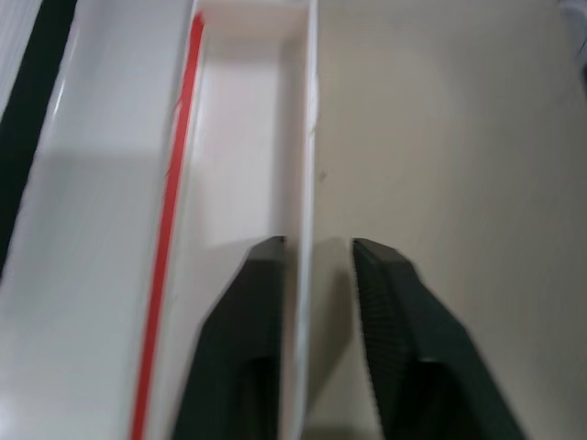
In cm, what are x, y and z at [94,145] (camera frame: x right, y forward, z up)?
(-6.1, 10.9, 2.3)

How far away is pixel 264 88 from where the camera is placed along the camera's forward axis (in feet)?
0.396

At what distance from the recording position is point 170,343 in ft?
0.308

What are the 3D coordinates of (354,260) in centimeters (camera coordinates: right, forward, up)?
(1.5, 9.1, -1.0)

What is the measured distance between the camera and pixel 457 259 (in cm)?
10.7

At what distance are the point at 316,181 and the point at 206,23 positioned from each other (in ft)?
0.219

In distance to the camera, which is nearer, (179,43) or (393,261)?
(393,261)

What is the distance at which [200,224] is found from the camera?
106 mm

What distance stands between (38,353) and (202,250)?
48mm

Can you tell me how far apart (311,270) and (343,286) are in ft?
0.037

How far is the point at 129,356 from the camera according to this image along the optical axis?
91 millimetres

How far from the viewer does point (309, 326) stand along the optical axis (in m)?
0.092

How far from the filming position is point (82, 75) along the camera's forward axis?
0.376 feet

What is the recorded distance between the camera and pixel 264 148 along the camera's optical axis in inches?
4.56

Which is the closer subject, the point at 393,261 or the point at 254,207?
the point at 393,261

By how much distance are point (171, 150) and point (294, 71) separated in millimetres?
49

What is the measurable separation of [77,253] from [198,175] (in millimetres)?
40

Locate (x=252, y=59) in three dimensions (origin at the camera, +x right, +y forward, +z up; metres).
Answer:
(-0.014, 0.121, 0.055)

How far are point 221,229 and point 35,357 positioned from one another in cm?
5.7

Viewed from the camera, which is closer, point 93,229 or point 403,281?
point 403,281

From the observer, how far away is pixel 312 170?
0.106 m
